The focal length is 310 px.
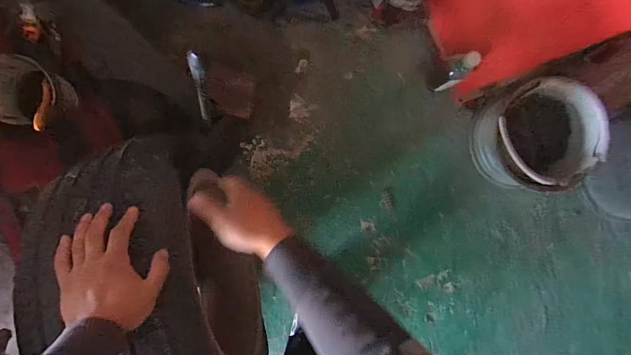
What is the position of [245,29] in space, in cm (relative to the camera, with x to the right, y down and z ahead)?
(-22.4, -47.3, 98.1)

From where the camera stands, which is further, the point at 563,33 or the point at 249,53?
the point at 249,53

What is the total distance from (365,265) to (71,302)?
869 millimetres

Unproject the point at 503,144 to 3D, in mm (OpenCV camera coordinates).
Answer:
(579, -101, 947)

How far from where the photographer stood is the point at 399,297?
1094 millimetres

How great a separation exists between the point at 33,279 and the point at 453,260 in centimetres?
114.5

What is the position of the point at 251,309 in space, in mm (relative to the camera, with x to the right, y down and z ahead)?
(-169, 346, 804)

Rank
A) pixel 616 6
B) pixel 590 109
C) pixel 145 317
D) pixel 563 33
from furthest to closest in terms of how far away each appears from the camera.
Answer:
pixel 590 109
pixel 563 33
pixel 616 6
pixel 145 317

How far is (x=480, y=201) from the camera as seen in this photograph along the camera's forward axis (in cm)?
107.4

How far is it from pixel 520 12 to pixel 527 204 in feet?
2.036

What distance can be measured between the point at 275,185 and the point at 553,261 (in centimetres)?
107.7

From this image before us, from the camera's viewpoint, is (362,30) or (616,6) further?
(362,30)

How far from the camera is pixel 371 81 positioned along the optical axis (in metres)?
1.084

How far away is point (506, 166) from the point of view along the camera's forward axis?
39.49 inches

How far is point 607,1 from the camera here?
65.1cm

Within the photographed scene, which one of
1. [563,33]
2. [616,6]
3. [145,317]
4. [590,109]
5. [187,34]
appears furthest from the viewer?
[590,109]

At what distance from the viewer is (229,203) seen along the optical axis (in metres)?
0.429

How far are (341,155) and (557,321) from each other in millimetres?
1002

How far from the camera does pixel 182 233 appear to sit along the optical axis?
51.7cm

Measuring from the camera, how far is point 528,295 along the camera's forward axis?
3.678 feet

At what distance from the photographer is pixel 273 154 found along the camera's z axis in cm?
105.8

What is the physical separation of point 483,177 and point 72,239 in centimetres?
111.6

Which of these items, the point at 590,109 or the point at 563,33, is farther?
the point at 590,109
